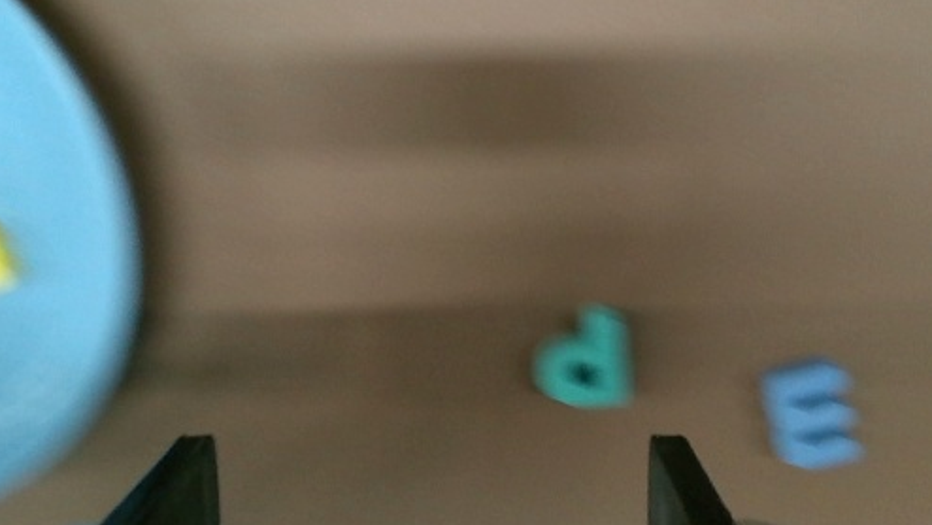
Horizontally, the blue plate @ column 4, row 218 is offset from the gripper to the left.
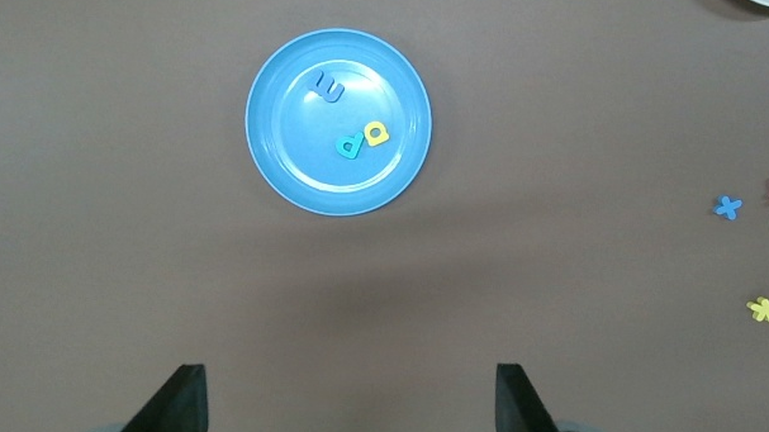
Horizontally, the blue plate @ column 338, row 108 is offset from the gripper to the left.
